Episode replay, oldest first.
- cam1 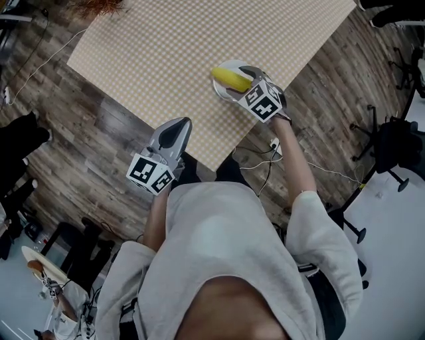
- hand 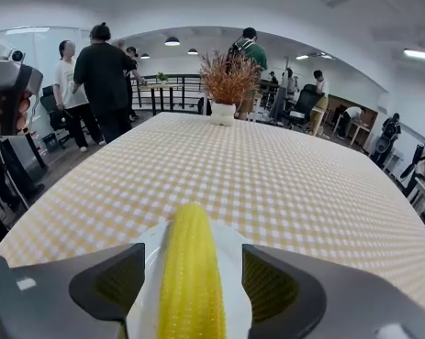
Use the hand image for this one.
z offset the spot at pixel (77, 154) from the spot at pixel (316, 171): 112.9 cm
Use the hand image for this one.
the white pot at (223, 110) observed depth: 49.6 cm
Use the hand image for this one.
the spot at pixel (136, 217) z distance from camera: 17.6 cm
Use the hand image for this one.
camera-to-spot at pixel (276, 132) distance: 56.8 cm
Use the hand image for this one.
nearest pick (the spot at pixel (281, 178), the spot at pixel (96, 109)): The spot at pixel (281, 178)
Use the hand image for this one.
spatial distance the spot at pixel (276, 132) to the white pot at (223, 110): 25.1 cm
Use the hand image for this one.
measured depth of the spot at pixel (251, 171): 31.5 cm
